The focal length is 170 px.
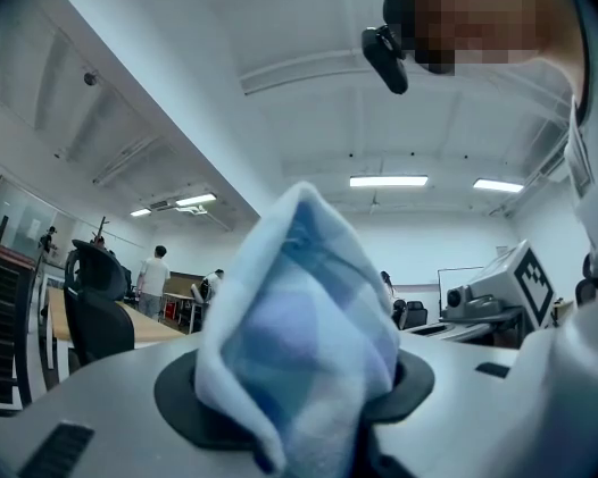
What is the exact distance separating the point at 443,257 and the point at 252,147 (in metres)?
4.298

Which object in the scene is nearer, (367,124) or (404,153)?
(367,124)

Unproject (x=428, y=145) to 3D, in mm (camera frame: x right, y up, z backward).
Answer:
(2114, 1539, -2244)

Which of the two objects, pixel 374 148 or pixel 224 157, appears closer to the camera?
pixel 224 157

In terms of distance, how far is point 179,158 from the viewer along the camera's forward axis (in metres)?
2.822

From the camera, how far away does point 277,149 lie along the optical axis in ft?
9.037

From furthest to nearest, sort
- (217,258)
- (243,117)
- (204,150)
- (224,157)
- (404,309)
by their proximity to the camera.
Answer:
1. (217,258)
2. (404,309)
3. (243,117)
4. (224,157)
5. (204,150)

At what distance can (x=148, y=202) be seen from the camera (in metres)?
4.088

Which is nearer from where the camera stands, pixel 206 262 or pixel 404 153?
pixel 404 153

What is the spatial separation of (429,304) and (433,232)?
5.370 feet

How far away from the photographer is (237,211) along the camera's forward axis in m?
4.024

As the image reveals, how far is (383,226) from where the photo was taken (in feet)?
11.967

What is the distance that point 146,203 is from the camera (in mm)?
4106

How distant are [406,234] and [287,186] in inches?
110.52

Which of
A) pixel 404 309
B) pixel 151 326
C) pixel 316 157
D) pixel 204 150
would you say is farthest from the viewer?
pixel 316 157

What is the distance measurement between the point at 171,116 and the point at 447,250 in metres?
4.963

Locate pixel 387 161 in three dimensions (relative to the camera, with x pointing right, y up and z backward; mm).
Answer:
(1540, 1359, -2685)

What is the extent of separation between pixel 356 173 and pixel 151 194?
5337mm

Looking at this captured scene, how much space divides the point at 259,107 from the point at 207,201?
2.306 m

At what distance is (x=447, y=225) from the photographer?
3344mm

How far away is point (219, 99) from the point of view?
1.352m

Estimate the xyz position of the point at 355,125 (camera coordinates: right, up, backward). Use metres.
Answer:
(0.804, 1.626, -2.143)

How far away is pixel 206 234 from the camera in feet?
14.306
